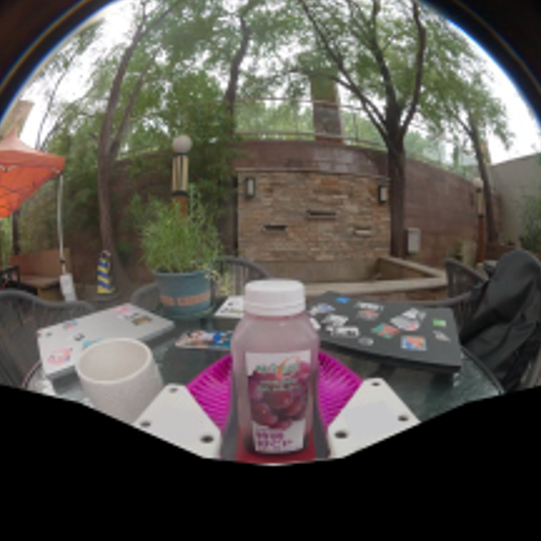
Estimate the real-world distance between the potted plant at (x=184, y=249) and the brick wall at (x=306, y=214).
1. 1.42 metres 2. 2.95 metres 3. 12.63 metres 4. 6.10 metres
2

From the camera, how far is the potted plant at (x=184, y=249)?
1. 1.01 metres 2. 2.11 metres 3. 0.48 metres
3

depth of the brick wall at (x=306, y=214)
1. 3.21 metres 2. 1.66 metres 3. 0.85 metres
1

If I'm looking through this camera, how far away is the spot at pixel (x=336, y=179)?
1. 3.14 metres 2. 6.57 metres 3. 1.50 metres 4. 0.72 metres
1

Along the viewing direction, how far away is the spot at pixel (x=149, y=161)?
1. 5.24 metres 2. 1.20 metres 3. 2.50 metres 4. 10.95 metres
3

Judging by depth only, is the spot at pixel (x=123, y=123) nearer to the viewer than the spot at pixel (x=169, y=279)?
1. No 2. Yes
1

